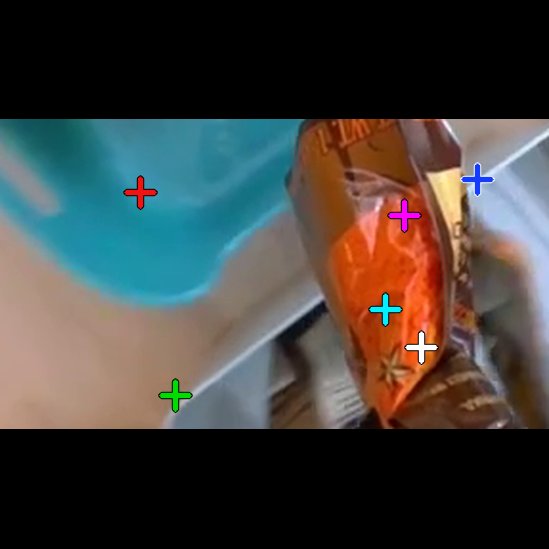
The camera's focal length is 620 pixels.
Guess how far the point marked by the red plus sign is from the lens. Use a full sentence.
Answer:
The picture puts the point marked by the red plus sign at a depth of 26.9 centimetres.
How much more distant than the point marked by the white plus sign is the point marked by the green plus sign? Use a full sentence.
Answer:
The distance from the camera to the point marked by the green plus sign minus the distance to the point marked by the white plus sign comes out to 21.8 centimetres.
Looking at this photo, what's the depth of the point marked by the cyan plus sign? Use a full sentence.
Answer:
The point marked by the cyan plus sign appears at a camera distance of 8.5 centimetres.
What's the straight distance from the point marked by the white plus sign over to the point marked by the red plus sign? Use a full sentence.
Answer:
The distance from the point marked by the white plus sign to the point marked by the red plus sign is 20.5 centimetres.
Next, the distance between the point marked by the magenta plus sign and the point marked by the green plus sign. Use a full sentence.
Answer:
The direct distance between the point marked by the magenta plus sign and the point marked by the green plus sign works out to 23.3 centimetres.
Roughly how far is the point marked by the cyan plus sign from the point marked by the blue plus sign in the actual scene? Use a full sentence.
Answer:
The point marked by the cyan plus sign and the point marked by the blue plus sign sit about 12.1 centimetres from each other.
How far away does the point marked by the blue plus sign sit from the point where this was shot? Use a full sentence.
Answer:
By my estimate, the point marked by the blue plus sign is 19.0 centimetres from the camera.
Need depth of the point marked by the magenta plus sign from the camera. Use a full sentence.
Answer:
The point marked by the magenta plus sign is at a depth of 8.6 centimetres.
